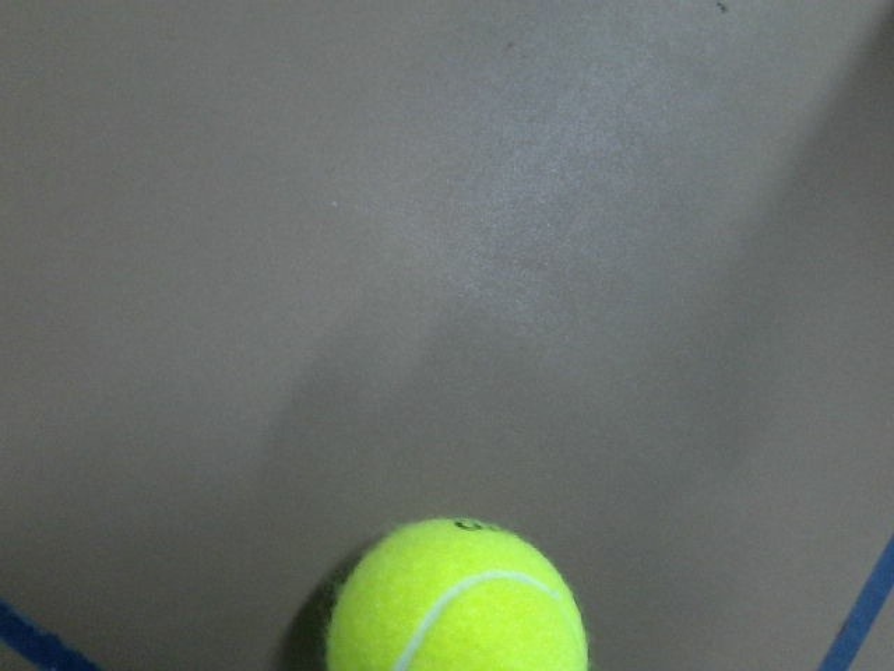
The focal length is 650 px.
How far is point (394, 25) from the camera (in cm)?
22.4
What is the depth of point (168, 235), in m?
0.205
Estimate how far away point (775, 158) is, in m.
0.243
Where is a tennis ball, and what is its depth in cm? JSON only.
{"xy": [451, 594], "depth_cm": 15.3}
